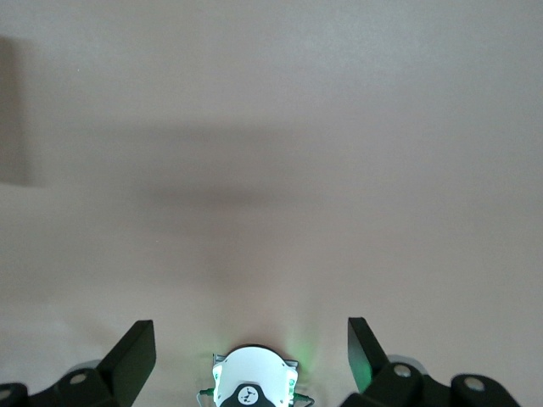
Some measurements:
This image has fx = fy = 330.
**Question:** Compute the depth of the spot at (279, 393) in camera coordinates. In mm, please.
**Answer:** 654

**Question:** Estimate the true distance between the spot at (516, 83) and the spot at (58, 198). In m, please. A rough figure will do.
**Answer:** 0.80

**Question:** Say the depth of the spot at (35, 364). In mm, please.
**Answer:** 767

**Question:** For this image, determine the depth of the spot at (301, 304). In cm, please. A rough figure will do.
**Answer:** 66

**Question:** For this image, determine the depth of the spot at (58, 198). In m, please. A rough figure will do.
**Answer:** 0.61

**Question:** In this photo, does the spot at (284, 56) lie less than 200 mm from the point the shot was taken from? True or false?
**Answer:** false

